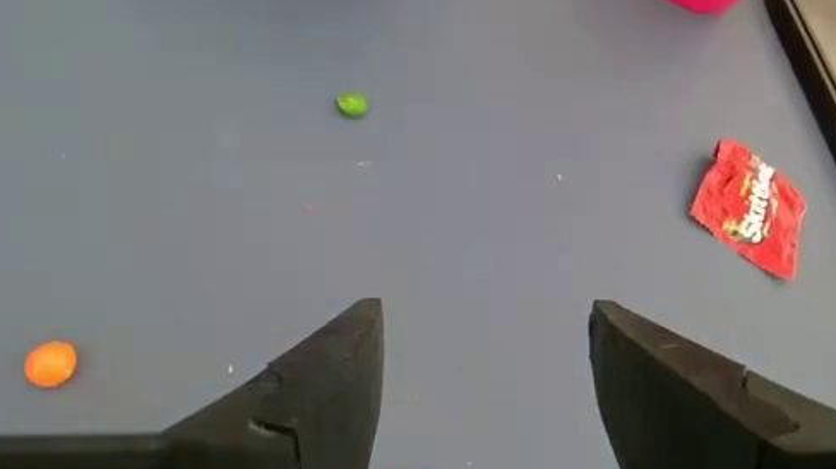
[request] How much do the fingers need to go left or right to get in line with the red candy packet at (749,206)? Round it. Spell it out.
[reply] Right eighteen centimetres.
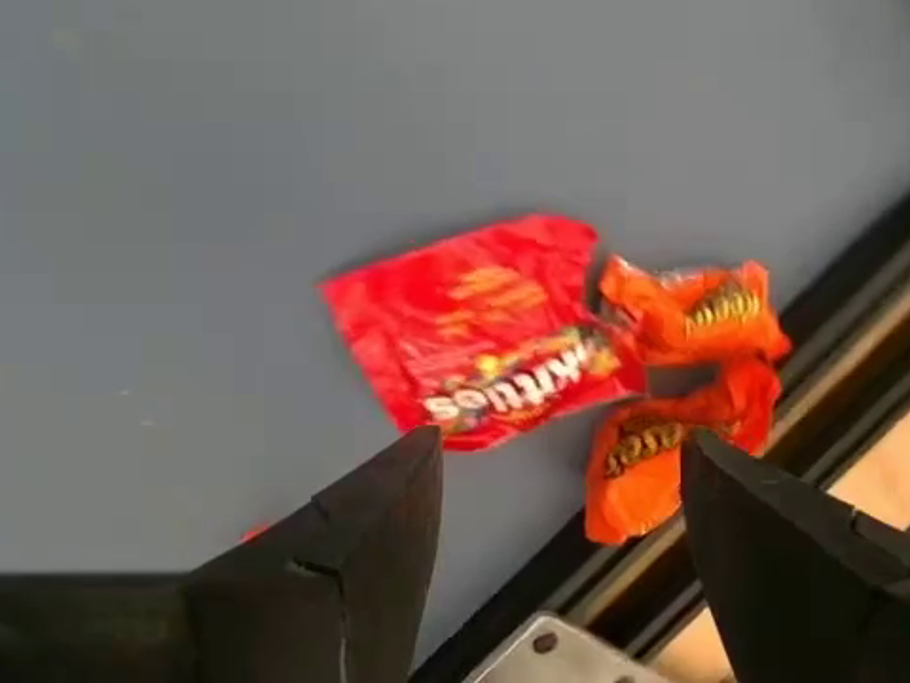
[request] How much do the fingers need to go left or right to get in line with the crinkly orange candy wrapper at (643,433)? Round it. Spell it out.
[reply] Right three centimetres.
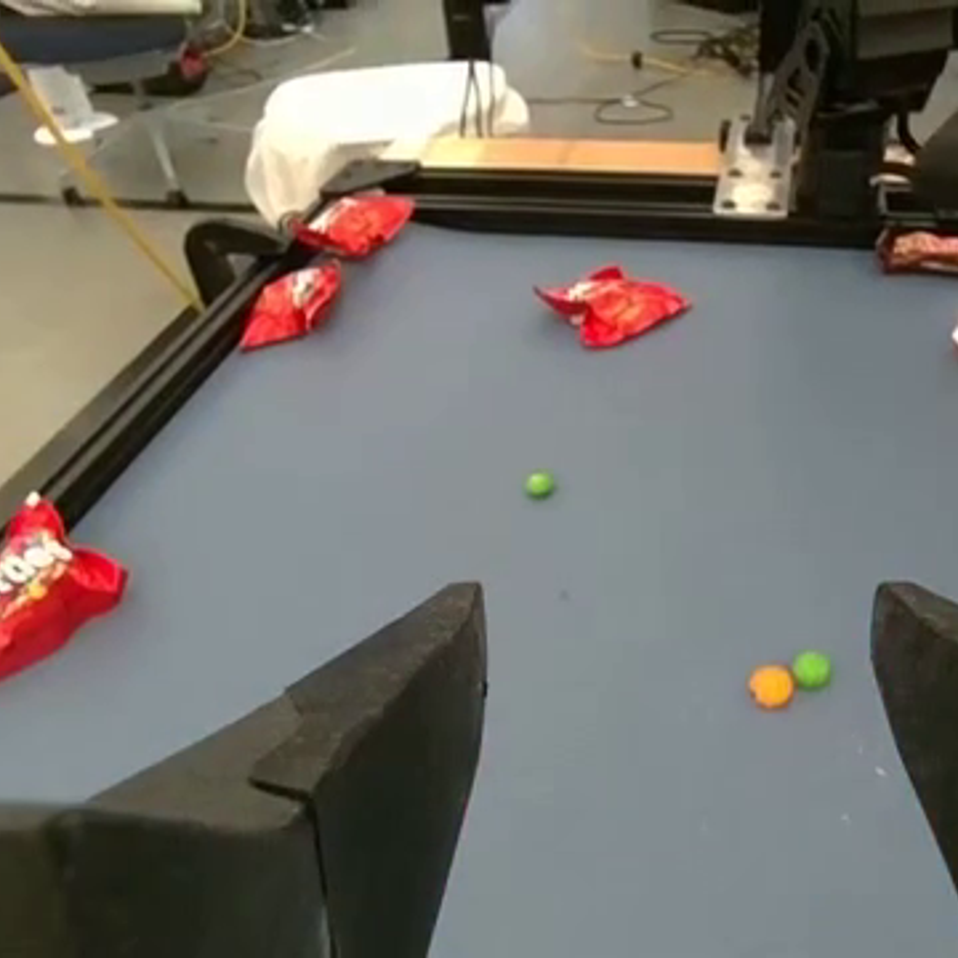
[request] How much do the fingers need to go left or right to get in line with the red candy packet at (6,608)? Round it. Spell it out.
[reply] Left twenty-five centimetres.
